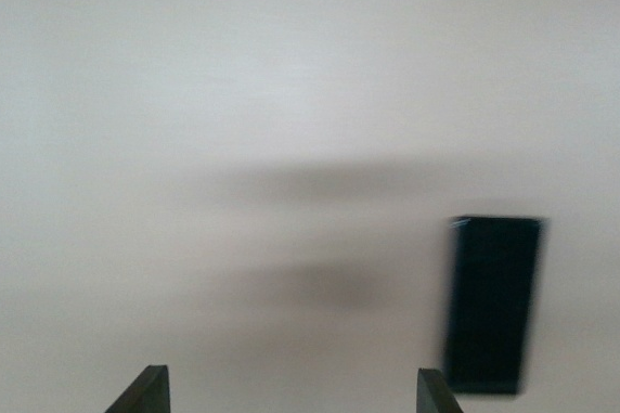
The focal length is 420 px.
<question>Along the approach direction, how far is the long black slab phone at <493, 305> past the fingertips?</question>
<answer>Approximately 17.8 centimetres.</answer>
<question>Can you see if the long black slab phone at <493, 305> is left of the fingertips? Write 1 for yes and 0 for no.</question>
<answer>0</answer>
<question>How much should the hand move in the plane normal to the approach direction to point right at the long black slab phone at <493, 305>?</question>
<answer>Right by 15.2 centimetres, then down by 2.5 centimetres.</answer>
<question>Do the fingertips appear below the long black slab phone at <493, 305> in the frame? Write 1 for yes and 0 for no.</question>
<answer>1.</answer>
